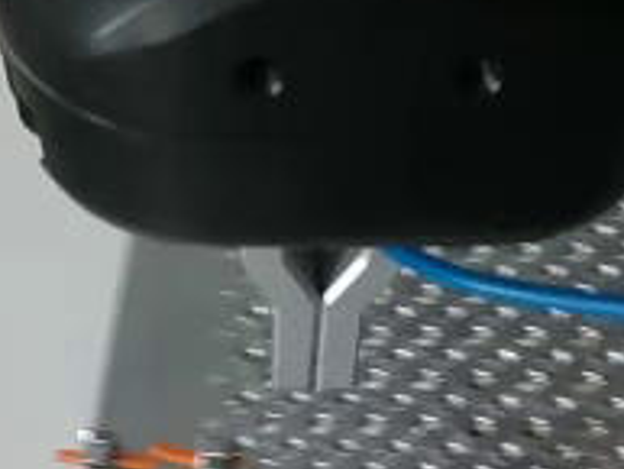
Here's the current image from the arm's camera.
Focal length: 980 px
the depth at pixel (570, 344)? 38.9cm
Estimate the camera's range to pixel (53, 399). 40.0cm
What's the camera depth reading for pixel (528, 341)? 39.5cm
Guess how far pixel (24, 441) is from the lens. 38.9cm
